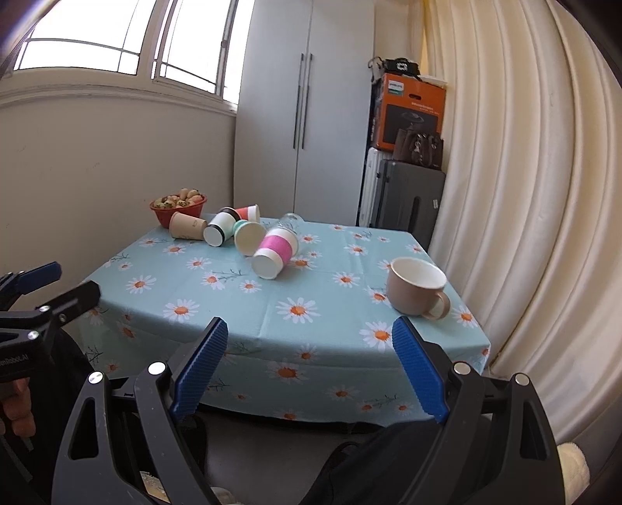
> Please tell me the depth of pixel column 297, row 172 as seen from the camera.
A) 379.6 centimeters
B) 258.0 centimeters
C) 119.2 centimeters
D) 175.4 centimeters
D
> Estimate how far from the lens pixel column 359, row 102 is.
A) 146.8 centimeters
B) 246.7 centimeters
A
> how far between pixel column 349, row 220 and pixel column 216, row 258
A) 85.8 centimeters
B) 272.7 centimeters
C) 152.9 centimeters
D) 48.1 centimeters
C
